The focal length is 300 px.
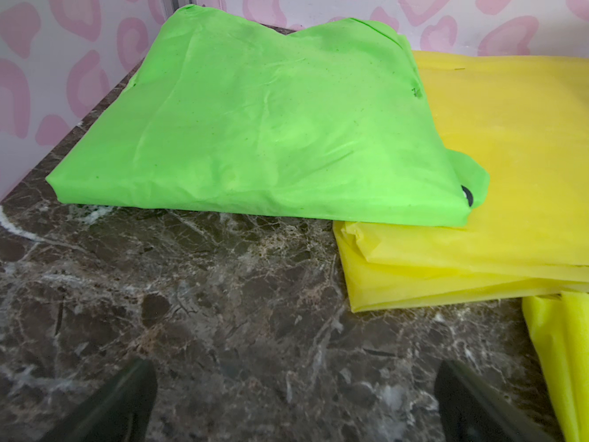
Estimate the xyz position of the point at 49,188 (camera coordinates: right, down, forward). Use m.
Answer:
(-0.177, -0.023, 0.214)

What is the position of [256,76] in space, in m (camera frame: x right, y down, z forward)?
(-0.030, -0.109, 0.233)

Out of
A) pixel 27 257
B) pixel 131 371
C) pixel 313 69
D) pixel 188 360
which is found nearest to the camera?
pixel 131 371

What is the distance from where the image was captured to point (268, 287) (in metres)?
0.182

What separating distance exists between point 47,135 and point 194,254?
212 mm

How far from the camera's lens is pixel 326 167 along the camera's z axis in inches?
7.12

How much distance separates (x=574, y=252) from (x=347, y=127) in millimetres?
152

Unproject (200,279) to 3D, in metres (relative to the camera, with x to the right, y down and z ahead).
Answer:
(-0.057, 0.033, 0.183)

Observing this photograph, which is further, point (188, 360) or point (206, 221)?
point (206, 221)

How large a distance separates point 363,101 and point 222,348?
0.180 metres

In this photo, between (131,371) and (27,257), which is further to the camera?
(27,257)

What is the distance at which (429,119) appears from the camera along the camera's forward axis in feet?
0.672

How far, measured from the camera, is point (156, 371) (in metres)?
0.156

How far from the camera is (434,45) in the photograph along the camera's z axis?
33.5 cm

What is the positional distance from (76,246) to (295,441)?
168 mm

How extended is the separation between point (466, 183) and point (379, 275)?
0.243 ft

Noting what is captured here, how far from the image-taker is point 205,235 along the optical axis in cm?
19.8

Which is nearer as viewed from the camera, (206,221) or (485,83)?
(206,221)

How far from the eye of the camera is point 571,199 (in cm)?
19.4

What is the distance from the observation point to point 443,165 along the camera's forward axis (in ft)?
0.588

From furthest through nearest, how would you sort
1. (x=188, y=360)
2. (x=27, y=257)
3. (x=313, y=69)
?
(x=313, y=69) → (x=27, y=257) → (x=188, y=360)

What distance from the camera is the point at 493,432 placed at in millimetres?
72

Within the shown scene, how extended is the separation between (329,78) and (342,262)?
141 mm
